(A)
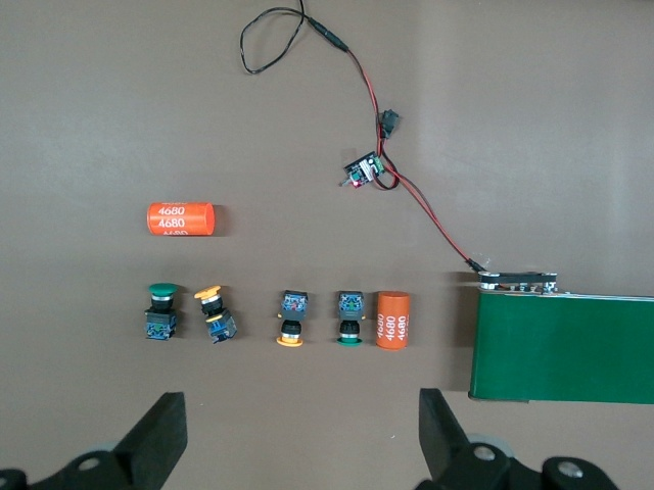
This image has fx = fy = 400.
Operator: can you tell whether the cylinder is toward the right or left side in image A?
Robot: left
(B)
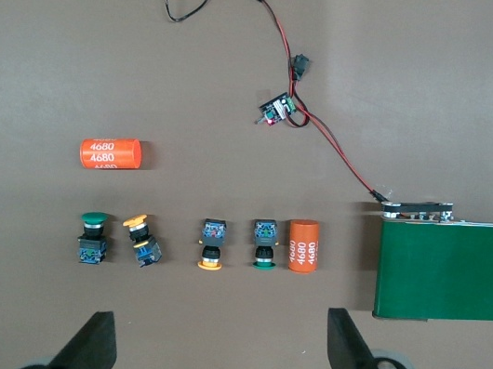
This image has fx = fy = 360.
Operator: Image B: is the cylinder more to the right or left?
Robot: left
